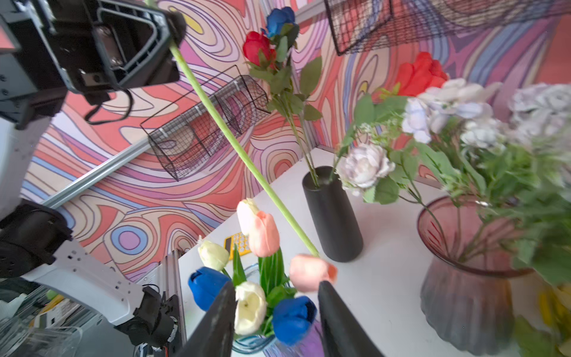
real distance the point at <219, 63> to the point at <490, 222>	74 centimetres
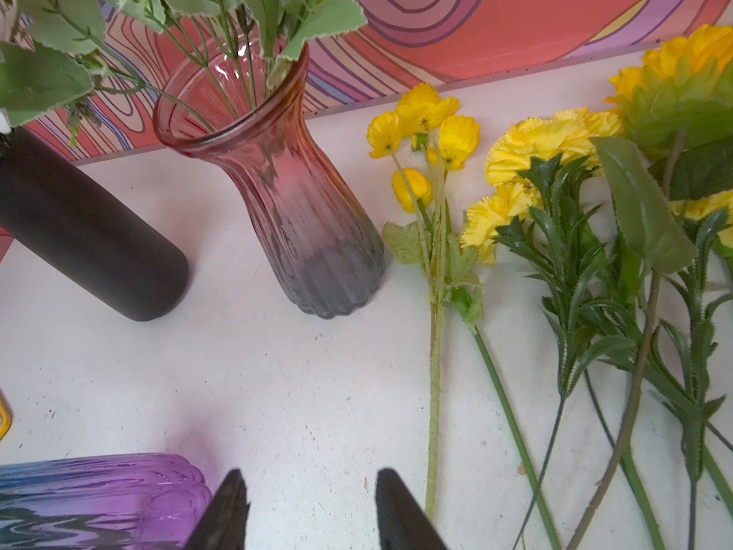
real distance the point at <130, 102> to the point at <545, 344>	67 centimetres
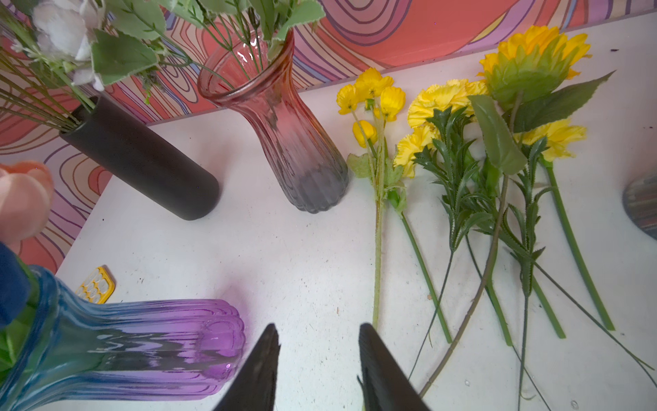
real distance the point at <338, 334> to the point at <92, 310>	24 centimetres
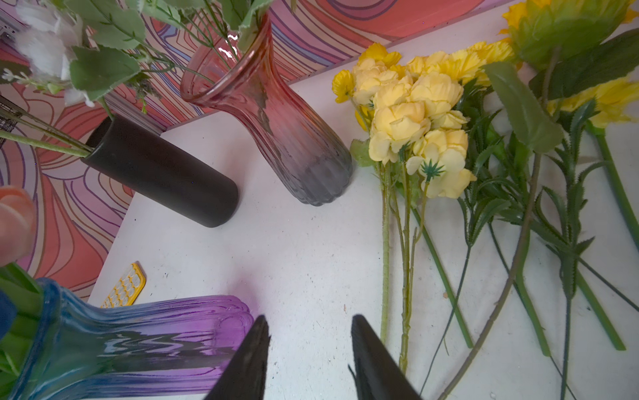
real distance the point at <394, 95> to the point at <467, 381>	27 centimetres
